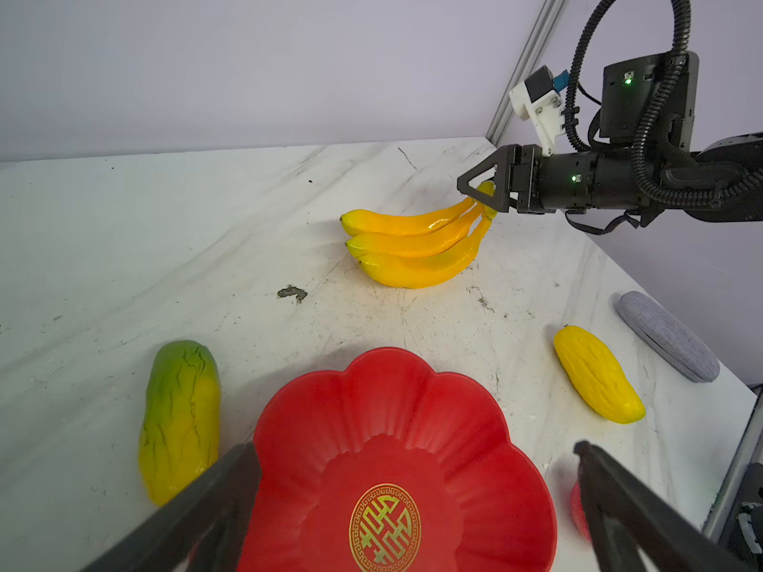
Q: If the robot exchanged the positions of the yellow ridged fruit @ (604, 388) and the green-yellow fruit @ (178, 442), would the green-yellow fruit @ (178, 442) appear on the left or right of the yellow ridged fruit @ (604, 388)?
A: right
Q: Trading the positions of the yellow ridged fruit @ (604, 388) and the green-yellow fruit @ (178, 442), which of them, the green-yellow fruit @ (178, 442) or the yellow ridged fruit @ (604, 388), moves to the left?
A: the yellow ridged fruit
